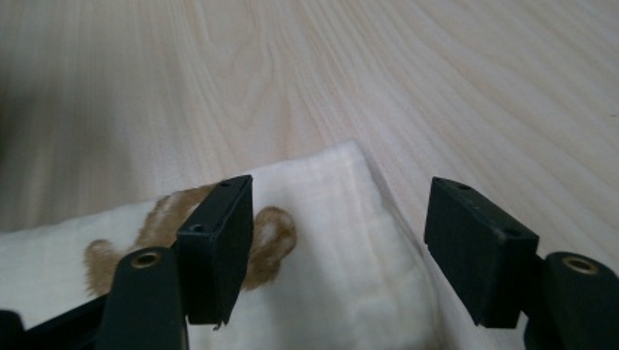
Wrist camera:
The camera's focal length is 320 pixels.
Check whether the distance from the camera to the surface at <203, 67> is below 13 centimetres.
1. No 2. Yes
1. No
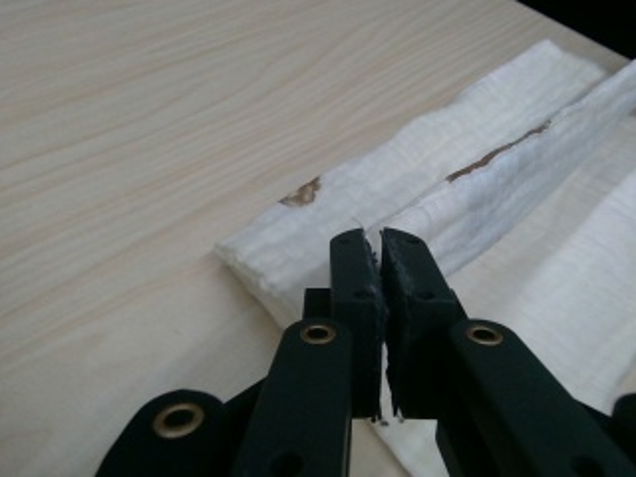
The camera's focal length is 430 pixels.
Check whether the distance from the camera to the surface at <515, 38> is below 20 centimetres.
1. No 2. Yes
1. No
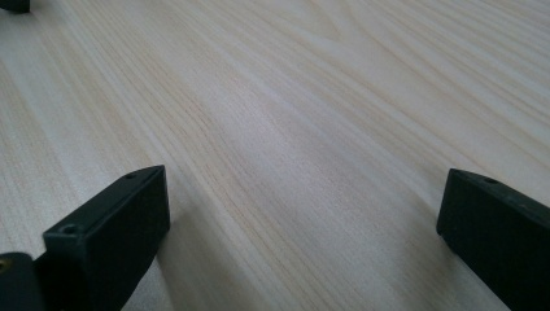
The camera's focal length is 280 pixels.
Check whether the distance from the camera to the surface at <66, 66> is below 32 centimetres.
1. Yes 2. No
1. Yes
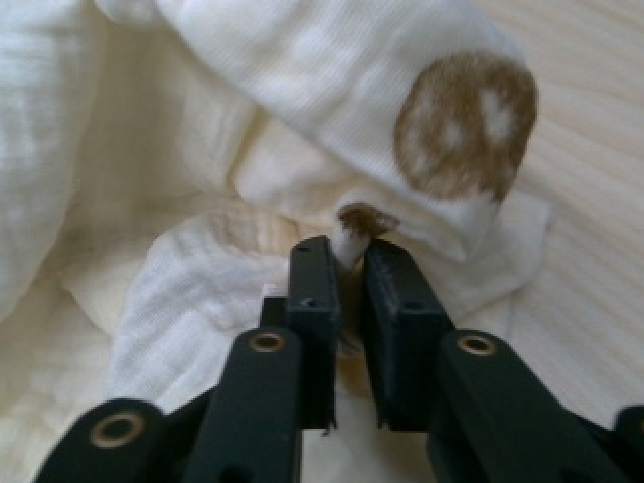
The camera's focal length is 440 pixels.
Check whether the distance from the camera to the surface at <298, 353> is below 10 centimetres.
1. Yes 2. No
1. Yes
